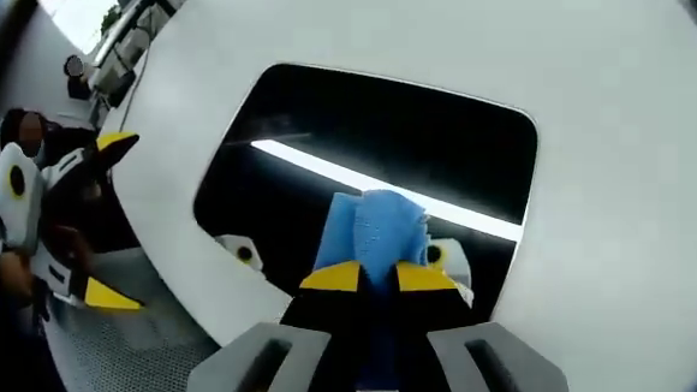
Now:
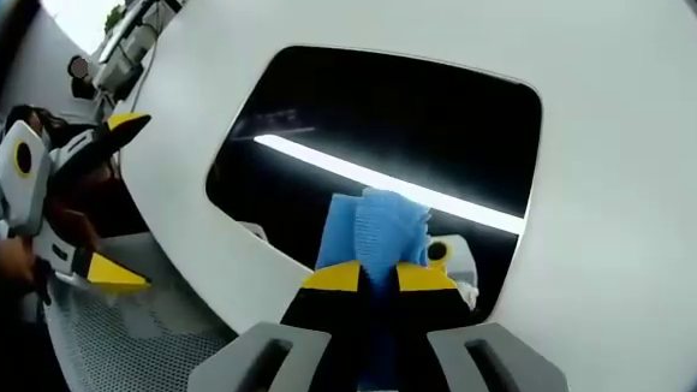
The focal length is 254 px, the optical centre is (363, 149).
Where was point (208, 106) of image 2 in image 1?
[196, 123]
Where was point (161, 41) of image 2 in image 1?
[153, 50]
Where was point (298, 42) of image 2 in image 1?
[287, 60]
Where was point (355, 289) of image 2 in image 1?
on the gripper
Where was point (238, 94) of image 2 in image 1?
[225, 113]
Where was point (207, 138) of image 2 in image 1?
[194, 158]
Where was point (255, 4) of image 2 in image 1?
[245, 14]
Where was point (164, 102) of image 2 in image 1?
[153, 115]
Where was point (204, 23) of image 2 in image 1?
[195, 32]
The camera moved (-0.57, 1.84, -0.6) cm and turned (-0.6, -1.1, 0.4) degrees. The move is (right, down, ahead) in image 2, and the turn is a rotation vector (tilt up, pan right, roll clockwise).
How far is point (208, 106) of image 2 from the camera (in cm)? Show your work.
Same point in image 1: (196, 123)
Lens distortion: too large to triangulate
Estimated depth: about 23.7 cm
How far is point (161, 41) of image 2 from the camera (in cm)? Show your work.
Same point in image 1: (153, 50)
Lens distortion: too large to triangulate
Estimated depth: about 42.7 cm
